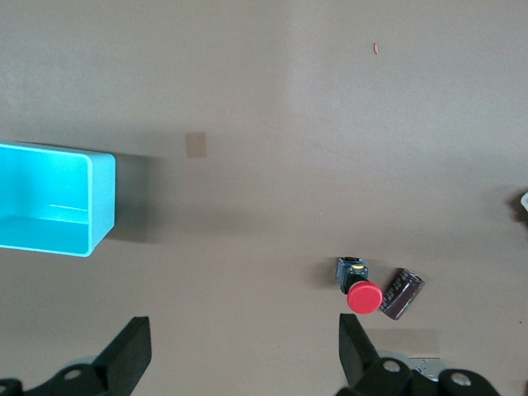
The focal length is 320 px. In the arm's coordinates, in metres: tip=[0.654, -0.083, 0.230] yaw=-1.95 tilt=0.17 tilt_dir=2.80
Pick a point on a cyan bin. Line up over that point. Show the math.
Cyan bin: pixel (101, 202)
Where the gripper would land: (256, 203)
Error right in the picture ~ -0.167 m
Error up in the picture ~ 0.017 m
Picture right, in the arm's axes = (cos(yaw), sin(yaw)) = (cos(-1.95), sin(-1.95)) = (-0.370, -0.929)
Picture up, in the arm's axes = (-sin(yaw), cos(yaw)) = (0.929, -0.370)
Move = error right * picture right + error up * picture up = -0.167 * (-0.370, -0.929) + 0.017 * (0.929, -0.370) = (0.078, 0.149) m
New position = tip + move = (0.654, -0.083) + (0.078, 0.149) = (0.732, 0.066) m
Length of the move = sqrt(0.078**2 + 0.149**2) = 0.168 m
Already lined up (within 0.02 m)? 0.168 >= 0.02, so no
